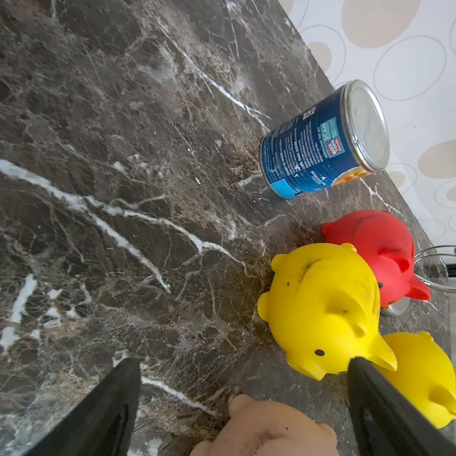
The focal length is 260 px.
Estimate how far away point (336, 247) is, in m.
0.24
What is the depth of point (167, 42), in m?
0.24
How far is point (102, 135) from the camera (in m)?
0.19
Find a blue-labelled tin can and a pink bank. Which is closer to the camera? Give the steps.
Blue-labelled tin can: at (322, 141), depth ≈ 24.1 cm
Pink bank: at (266, 430), depth ≈ 17.7 cm
Compare the depths: 17.7 < 24.1
Closer: pink bank
